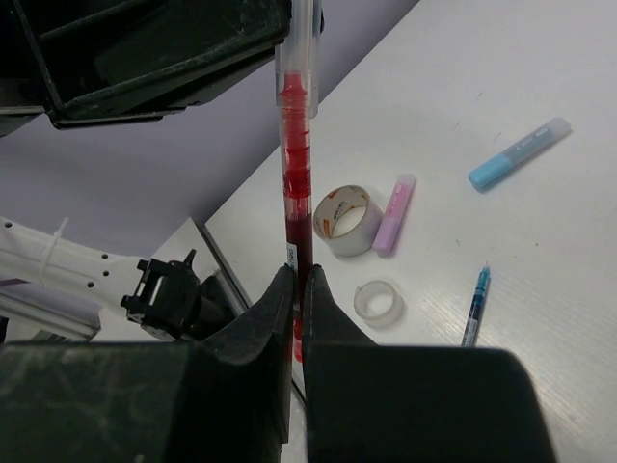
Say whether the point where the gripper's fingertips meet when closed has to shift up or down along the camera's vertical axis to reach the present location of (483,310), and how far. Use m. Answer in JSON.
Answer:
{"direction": "down", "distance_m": 0.060}

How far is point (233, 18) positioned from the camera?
4.18 inches

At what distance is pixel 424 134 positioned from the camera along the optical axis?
538 millimetres

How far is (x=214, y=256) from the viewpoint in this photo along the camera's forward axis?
65.4 cm

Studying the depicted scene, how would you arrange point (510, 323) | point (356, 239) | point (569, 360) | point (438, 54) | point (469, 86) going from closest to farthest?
point (569, 360)
point (510, 323)
point (356, 239)
point (469, 86)
point (438, 54)

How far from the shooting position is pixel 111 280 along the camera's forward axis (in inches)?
16.86

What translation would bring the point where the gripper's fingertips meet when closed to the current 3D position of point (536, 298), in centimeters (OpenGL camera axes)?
(20.8, -4.5, -19.6)

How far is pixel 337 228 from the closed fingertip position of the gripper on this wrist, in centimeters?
38.4

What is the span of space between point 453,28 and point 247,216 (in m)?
0.476

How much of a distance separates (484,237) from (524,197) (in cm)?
6.1

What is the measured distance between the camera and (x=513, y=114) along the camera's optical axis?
470 millimetres

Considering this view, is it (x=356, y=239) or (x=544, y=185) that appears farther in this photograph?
(x=356, y=239)

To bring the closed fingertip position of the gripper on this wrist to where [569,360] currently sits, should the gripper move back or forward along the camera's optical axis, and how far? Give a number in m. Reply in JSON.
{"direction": "forward", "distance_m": 0.158}

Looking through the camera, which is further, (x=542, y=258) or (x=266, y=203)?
(x=266, y=203)

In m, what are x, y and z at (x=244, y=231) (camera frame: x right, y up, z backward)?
(-0.125, -0.006, -0.651)

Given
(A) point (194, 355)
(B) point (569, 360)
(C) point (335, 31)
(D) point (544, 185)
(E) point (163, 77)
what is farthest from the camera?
(C) point (335, 31)

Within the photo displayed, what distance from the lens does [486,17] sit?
0.601 metres

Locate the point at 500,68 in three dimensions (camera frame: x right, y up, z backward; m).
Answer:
(0.257, 0.225, -0.524)

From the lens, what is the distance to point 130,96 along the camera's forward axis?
0.123 meters

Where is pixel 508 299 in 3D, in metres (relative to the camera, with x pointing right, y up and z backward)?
(0.183, -0.067, -0.358)

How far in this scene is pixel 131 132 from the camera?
646mm

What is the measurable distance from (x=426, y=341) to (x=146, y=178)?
0.567 metres

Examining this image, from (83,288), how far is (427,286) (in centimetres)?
38.2

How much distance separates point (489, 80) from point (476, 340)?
36.8 centimetres

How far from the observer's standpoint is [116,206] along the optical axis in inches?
27.11

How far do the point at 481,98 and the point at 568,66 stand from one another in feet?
0.338
